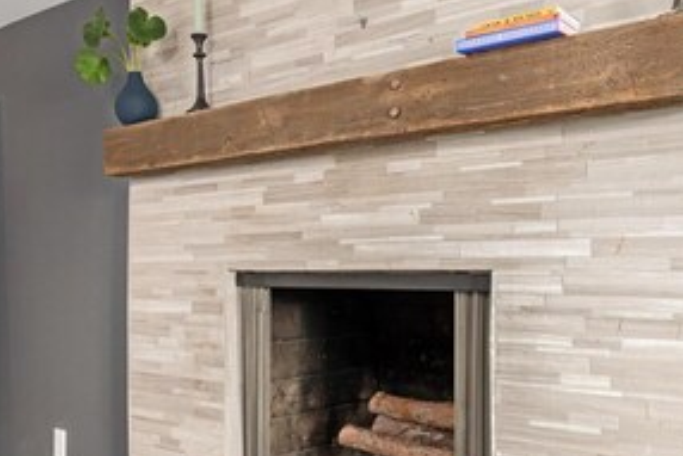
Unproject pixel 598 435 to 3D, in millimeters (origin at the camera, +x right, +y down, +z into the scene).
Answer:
(517, 417, 1585)

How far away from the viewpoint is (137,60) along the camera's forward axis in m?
2.53

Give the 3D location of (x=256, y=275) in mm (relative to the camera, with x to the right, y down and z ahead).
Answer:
(-244, 135, 2232)

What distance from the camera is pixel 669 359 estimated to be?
149cm

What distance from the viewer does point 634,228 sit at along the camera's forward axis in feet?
5.02

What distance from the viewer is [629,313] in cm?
154

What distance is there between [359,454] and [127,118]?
129 cm

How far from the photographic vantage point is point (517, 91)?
1.60 meters

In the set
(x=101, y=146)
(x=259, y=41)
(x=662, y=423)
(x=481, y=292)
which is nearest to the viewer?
(x=662, y=423)

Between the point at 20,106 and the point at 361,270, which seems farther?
the point at 20,106

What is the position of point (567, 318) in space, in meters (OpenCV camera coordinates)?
(0.47, 0.19, 1.62)

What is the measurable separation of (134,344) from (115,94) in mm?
909

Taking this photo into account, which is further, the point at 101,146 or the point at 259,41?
the point at 101,146

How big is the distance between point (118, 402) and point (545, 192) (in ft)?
5.90

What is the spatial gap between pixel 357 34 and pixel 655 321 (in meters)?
1.02

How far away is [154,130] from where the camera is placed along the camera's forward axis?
2.33m

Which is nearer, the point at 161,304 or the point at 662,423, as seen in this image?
the point at 662,423

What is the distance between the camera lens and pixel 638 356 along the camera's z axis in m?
1.53

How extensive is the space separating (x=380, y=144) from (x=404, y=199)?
0.15 metres

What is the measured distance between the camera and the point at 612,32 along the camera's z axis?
147 cm

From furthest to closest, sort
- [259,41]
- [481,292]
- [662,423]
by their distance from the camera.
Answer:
[259,41]
[481,292]
[662,423]

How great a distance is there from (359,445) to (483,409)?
0.61 metres

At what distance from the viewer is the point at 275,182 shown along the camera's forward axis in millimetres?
2118
